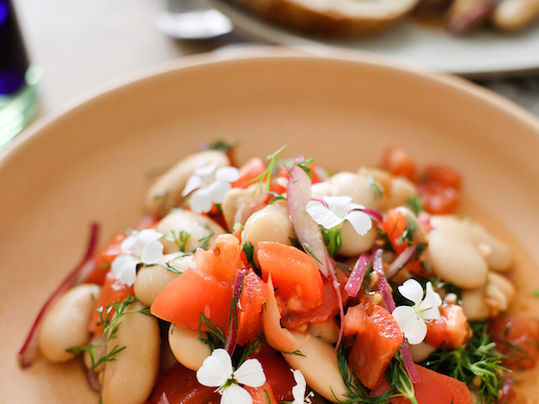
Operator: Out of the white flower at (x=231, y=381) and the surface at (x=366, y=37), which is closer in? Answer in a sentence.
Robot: Between the white flower at (x=231, y=381) and the surface at (x=366, y=37), the one more in the foreground is the white flower at (x=231, y=381).
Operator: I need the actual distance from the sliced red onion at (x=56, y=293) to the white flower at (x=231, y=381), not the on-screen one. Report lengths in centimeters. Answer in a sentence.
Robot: The estimated distance from the white flower at (x=231, y=381) to the sliced red onion at (x=56, y=293) is 7.6 centimeters.
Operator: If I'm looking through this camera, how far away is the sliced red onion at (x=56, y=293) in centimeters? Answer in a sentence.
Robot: Along the camera's viewing axis, the sliced red onion at (x=56, y=293) is 28.3 centimeters out.
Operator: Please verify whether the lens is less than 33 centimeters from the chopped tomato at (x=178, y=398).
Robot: yes
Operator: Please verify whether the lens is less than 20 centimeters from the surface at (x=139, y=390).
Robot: no
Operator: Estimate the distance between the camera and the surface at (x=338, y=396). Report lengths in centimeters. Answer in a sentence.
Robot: Seen from the camera, the surface at (x=338, y=396) lies at a depth of 24.1 centimeters.
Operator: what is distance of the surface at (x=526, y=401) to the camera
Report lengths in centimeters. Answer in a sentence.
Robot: Seen from the camera, the surface at (x=526, y=401) lies at a depth of 26.5 centimeters.
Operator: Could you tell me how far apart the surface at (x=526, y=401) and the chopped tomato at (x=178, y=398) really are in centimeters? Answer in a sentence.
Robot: distance from the surface at (x=526, y=401) to the chopped tomato at (x=178, y=398) is roughly 9.4 centimeters
